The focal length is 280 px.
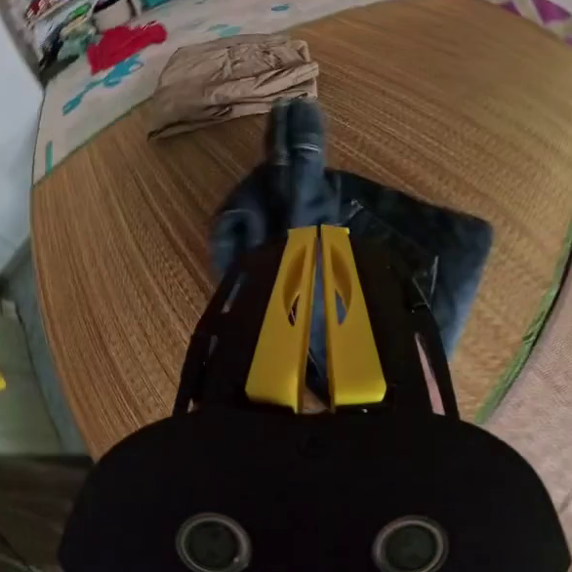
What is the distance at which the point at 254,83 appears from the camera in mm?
541

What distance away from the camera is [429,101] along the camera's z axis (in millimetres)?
508

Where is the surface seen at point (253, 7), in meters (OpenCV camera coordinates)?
(-0.210, -1.278, 0.886)

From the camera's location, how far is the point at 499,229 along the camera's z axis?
1.267 ft

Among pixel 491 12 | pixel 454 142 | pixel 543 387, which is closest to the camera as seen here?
pixel 543 387

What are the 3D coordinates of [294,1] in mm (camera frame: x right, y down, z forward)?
(-12, -1295, 855)

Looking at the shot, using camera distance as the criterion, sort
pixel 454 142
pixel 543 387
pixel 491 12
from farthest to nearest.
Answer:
1. pixel 491 12
2. pixel 454 142
3. pixel 543 387

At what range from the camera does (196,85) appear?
0.58 meters

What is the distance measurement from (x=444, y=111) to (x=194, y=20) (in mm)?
1282

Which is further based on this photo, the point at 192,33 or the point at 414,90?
the point at 192,33

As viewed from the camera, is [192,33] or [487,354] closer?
[487,354]

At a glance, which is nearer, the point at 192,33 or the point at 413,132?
the point at 413,132

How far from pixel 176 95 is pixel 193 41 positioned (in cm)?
54.9

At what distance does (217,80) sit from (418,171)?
54.2 cm

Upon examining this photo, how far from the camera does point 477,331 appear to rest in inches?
13.93

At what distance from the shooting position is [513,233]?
1.246ft

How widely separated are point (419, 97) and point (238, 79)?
1.473ft

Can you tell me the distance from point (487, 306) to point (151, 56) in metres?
1.39

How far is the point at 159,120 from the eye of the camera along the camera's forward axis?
57.0 cm

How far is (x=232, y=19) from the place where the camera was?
33.77 inches

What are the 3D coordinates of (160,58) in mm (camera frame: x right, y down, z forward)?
(-535, -852, 806)

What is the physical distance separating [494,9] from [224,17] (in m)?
1.41

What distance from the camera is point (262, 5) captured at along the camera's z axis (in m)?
0.88
